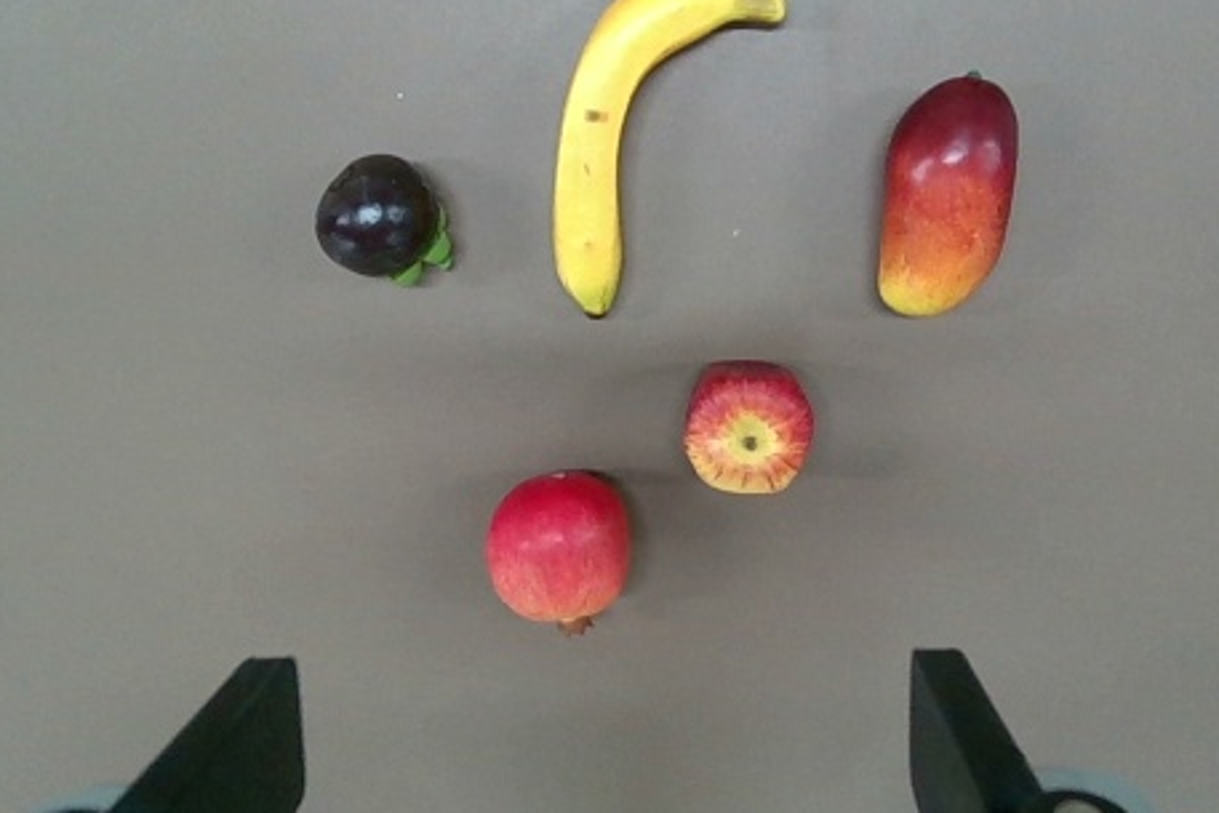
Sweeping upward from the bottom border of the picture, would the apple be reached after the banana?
no

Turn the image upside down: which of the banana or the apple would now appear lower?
the banana

